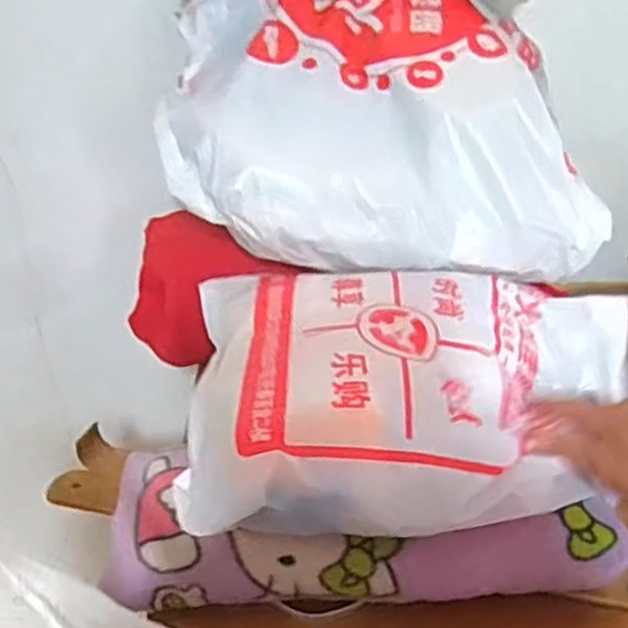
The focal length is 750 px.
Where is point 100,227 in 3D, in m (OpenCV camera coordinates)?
(-0.222, -0.082, 0.846)

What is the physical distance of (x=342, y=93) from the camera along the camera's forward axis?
1.792 ft

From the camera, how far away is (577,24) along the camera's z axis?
2.621ft

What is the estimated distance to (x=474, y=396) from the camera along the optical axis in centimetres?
45.0

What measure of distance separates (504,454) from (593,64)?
541 mm

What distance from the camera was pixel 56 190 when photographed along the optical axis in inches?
32.76

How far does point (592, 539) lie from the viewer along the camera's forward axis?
419 mm

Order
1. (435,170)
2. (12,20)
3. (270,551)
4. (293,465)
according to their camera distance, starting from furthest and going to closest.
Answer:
(12,20), (435,170), (270,551), (293,465)

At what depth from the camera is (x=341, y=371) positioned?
1.417ft

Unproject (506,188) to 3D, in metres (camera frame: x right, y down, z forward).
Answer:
(0.132, -0.081, 0.529)

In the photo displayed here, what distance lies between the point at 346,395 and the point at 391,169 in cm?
18.3

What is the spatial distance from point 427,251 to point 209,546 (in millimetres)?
251

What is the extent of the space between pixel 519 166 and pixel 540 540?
10.00 inches

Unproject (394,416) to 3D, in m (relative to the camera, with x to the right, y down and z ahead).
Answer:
(0.045, 0.057, 0.408)

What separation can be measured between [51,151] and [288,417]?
1.717 ft

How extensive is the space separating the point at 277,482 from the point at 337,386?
0.216ft

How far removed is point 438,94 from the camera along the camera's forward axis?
539 mm

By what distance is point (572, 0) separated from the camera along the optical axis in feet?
2.593

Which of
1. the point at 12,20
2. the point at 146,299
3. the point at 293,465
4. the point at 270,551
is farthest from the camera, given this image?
the point at 12,20

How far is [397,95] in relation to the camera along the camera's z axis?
54.7 cm

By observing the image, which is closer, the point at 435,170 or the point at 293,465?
the point at 293,465

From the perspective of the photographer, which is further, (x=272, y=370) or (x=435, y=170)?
(x=435, y=170)

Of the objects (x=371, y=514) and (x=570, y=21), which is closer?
(x=371, y=514)
